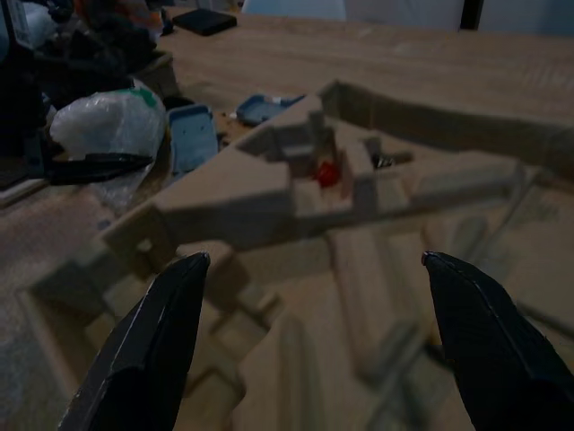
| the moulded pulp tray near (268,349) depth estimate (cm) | 16.0 |
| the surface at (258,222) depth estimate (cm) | 23.0 |
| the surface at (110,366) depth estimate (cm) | 6.3 |
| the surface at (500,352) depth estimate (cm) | 7.0 |
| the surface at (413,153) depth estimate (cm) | 28.3 |
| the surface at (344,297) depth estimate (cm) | 17.4 |
